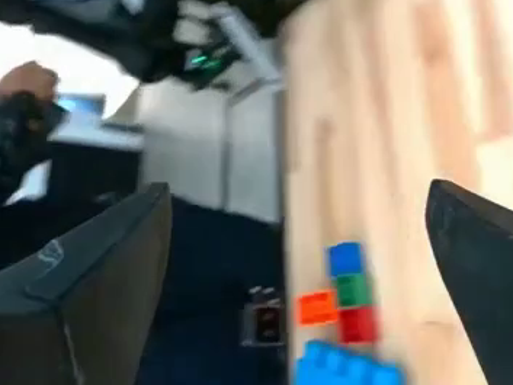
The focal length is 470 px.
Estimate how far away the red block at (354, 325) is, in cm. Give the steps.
True span ≈ 3.5 cm
Endpoints: (339, 326), (373, 324)
Span in pixels = √((373 - 339)² + (326 - 324)²) = 34 px
Distance = focal length × true span / span in pixels = 470 × 3.5 / 34 = 48.4 cm
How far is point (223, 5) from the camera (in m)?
0.673
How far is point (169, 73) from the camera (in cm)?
88.4
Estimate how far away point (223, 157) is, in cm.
272.0
